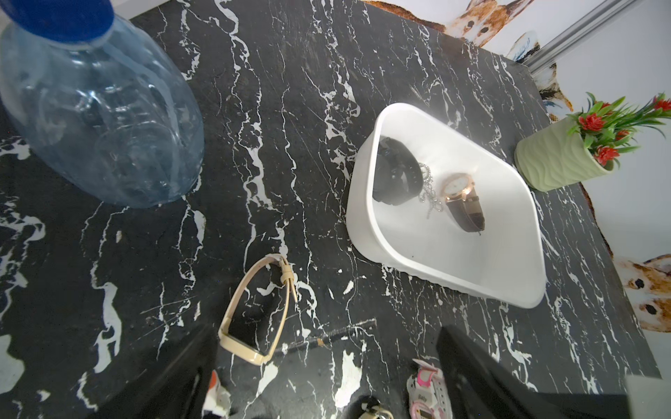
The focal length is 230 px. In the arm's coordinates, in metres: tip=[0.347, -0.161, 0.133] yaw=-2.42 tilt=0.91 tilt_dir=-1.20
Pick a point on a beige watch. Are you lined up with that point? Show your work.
Beige watch: at (254, 311)
Spot straight below the gripper: (271, 317)
Gap right in the image ≈ -0.014 m
Gap up in the image ≈ 0.004 m
Image right, in the arm's axes = (cos(yaw), sin(yaw)) = (cos(-2.42), sin(-2.42)) = (-0.751, -0.661)
Image up, in the arm's axes = (-sin(yaw), cos(yaw)) = (0.661, -0.751)
Move = gap right · image right + gap up · image up = -0.014 · (-0.751, -0.661) + 0.004 · (0.661, -0.751) = (0.013, 0.006) m
Goal = tip + move = (0.347, -0.161) + (0.013, 0.006) = (0.360, -0.155) m
Length of the move = √(0.013² + 0.006²) = 0.014 m
Lined up (within 0.02 m)? 0.014 < 0.02, so yes
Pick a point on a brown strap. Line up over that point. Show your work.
Brown strap: at (461, 196)
Spot straight below the gripper: (271, 317)
Gap right in the image ≈ 0.223 m
Gap up in the image ≈ 0.128 m
Image right, in the arm's axes = (cos(yaw), sin(yaw)) = (cos(-2.42), sin(-2.42)) = (-0.751, -0.661)
Image up, in the arm's axes = (-sin(yaw), cos(yaw)) = (0.661, -0.751)
Move = gap right · image right + gap up · image up = 0.223 · (-0.751, -0.661) + 0.128 · (0.661, -0.751) = (-0.083, -0.244) m
Goal = tip + move = (0.347, -0.161) + (-0.083, -0.244) = (0.264, -0.405) m
Length of the move = √((-0.083)² + (-0.244)²) = 0.258 m
Lined up before the move (within 0.02 m)? 0.258 ≥ 0.02, so no
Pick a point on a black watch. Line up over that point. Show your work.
Black watch: at (396, 177)
Spot straight below the gripper: (271, 317)
Gap right in the image ≈ 0.104 m
Gap up in the image ≈ 0.120 m
Image right, in the arm's axes = (cos(yaw), sin(yaw)) = (cos(-2.42), sin(-2.42)) = (-0.751, -0.661)
Image up, in the arm's axes = (-sin(yaw), cos(yaw)) = (0.661, -0.751)
Move = gap right · image right + gap up · image up = 0.104 · (-0.751, -0.661) + 0.120 · (0.661, -0.751) = (0.001, -0.159) m
Goal = tip + move = (0.347, -0.161) + (0.001, -0.159) = (0.348, -0.320) m
Length of the move = √(0.001² + (-0.159)²) = 0.159 m
Lined up before the move (within 0.02 m)? 0.159 ≥ 0.02, so no
